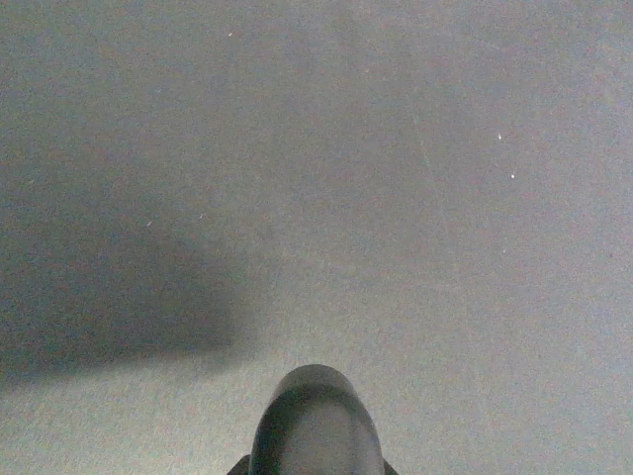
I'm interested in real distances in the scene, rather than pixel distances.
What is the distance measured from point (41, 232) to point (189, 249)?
0.041 metres

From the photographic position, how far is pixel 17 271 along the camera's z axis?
11.3 cm

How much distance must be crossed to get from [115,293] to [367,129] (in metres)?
0.117

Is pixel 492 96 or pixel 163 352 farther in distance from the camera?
pixel 492 96

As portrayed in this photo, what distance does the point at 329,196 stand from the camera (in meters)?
0.169

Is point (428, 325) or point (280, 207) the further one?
point (428, 325)

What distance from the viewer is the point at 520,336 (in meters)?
0.223

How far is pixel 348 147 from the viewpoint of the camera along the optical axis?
6.96 inches

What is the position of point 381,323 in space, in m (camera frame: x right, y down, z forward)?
(0.026, 0.035, 0.176)

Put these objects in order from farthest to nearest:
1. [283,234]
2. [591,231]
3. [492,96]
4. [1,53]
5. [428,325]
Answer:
[591,231] > [492,96] > [428,325] > [283,234] > [1,53]

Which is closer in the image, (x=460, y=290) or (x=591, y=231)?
(x=460, y=290)

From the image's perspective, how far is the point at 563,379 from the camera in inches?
9.41

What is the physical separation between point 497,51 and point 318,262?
0.169 m

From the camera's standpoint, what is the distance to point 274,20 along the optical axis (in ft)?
0.541

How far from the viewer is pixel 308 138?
0.167 meters

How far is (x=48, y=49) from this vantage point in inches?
4.86

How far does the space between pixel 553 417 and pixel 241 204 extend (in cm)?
20.5

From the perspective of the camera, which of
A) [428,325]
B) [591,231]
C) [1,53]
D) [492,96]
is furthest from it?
[591,231]

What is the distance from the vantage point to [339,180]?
0.566 feet

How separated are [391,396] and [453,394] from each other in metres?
0.037

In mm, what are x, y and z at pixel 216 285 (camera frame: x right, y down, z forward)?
(-33, 16, 141)

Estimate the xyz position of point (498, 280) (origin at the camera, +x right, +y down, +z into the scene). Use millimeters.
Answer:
(93, 22, 219)

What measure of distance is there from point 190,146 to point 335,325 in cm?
8.3
